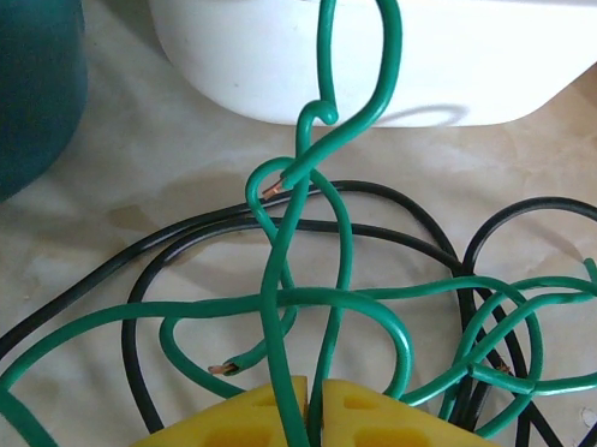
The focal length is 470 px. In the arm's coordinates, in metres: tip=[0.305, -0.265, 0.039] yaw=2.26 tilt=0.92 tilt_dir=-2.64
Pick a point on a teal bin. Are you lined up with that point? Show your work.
Teal bin: pixel (10, 65)
Spot straight below the gripper: (288, 413)
Error right in the picture ≈ -0.063 m
Error up in the picture ≈ 0.053 m
Picture right, in the arm's axes = (cos(yaw), sin(yaw)) = (cos(2.26), sin(2.26)) = (-0.636, 0.772)
Picture up, in the arm's axes = (-sin(yaw), cos(yaw)) = (-0.772, -0.636)
Move = error right * picture right + error up * picture up = -0.063 * (-0.636, 0.772) + 0.053 * (-0.772, -0.636) = (-0.001, -0.082) m
Target = tip + move = (0.305, -0.265) + (-0.001, -0.082) = (0.304, -0.347) m
Length of the move = sqrt((-0.001)^2 + (-0.082)^2) = 0.082 m
Lined up (within 0.02 m)? 0.082 >= 0.02, so no
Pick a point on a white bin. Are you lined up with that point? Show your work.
White bin: pixel (499, 40)
Spot straight below the gripper: (288, 413)
Error right in the picture ≈ 0.036 m
Error up in the picture ≈ 0.078 m
Picture right, in the arm's axes = (cos(yaw), sin(yaw)) = (cos(2.26), sin(2.26)) = (-0.636, 0.772)
Picture up, in the arm's axes = (-sin(yaw), cos(yaw)) = (-0.772, -0.636)
Move = error right * picture right + error up * picture up = 0.036 * (-0.636, 0.772) + 0.078 * (-0.772, -0.636) = (-0.083, -0.022) m
Target = tip + move = (0.305, -0.265) + (-0.083, -0.022) = (0.222, -0.287) m
Length of the move = sqrt((-0.083)^2 + (-0.022)^2) = 0.086 m
Lined up (within 0.02 m)? 0.086 >= 0.02, so no
